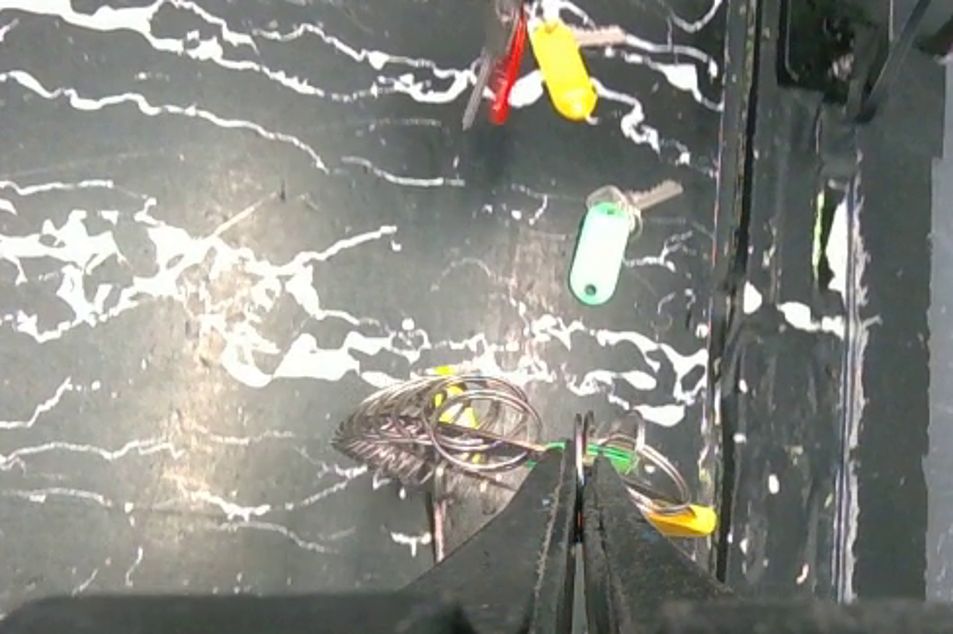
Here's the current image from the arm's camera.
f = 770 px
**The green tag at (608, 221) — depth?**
Maybe 36.3 centimeters.

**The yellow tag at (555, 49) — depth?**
Maybe 37.0 centimeters.

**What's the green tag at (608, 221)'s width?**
Maybe 2.3 centimeters.

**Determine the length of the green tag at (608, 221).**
I make the green tag at (608, 221) about 5.2 centimeters.

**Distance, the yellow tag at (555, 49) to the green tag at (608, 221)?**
I get 8.9 centimeters.

